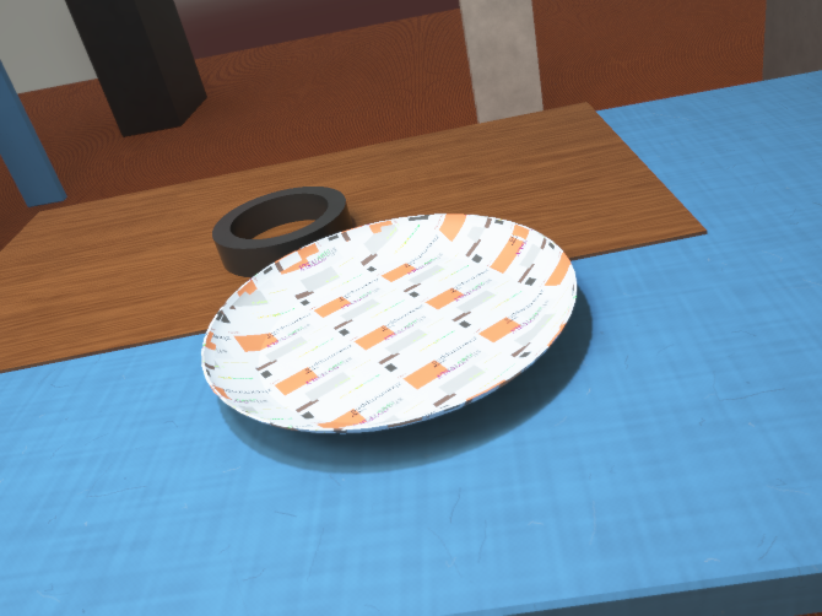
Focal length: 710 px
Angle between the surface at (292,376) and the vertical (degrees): 90
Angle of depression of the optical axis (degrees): 32
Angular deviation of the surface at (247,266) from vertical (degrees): 0
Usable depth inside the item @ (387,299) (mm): 20
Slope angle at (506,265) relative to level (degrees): 29
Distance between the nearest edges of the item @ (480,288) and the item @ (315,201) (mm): 14
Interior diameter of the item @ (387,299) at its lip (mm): 212
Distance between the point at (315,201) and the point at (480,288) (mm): 193
